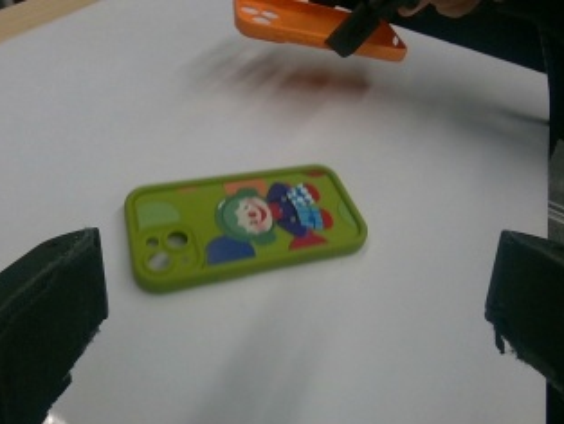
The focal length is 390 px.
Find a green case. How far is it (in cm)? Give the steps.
Pixel: (222, 228)
Opposite edges: (130, 242), (357, 210)
Size in the image = sqrt((357 - 130)**2 + (242 - 210)**2) = 229 px
Actual size ~ 14.9 cm
Depth = focal length * actual size / size in the image = 390 * 14.9 / 229 = 25.4 cm
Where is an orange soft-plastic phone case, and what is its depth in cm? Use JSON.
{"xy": [294, 22], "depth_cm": 34.9}
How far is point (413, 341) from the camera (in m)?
0.23
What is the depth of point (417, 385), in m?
0.21
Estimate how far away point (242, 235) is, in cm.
24.4
